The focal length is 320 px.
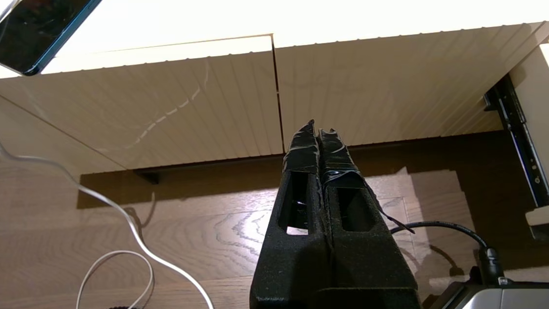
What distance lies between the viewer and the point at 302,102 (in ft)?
1.436

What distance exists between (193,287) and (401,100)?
0.526 metres

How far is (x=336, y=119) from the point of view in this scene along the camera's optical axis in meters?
0.497

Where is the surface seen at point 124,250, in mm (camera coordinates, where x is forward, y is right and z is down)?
(683, -312, 201)

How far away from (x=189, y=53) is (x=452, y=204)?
619 mm

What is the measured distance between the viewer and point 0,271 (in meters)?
0.695

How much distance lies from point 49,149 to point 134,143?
0.408 ft

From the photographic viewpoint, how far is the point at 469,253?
64.3 centimetres

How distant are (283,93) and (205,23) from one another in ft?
0.407

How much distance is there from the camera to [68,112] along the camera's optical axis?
40.7 cm

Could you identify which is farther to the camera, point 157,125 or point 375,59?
point 157,125

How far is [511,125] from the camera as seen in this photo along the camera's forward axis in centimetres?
43.0

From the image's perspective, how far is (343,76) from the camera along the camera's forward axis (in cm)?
38.8

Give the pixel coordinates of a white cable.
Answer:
(118, 206)

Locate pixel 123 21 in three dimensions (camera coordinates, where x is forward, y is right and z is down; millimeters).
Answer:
(354, -163, -144)

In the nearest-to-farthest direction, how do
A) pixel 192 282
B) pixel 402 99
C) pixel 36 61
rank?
1. pixel 36 61
2. pixel 402 99
3. pixel 192 282

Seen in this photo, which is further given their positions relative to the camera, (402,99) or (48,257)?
(48,257)

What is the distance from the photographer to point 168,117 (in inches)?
17.28
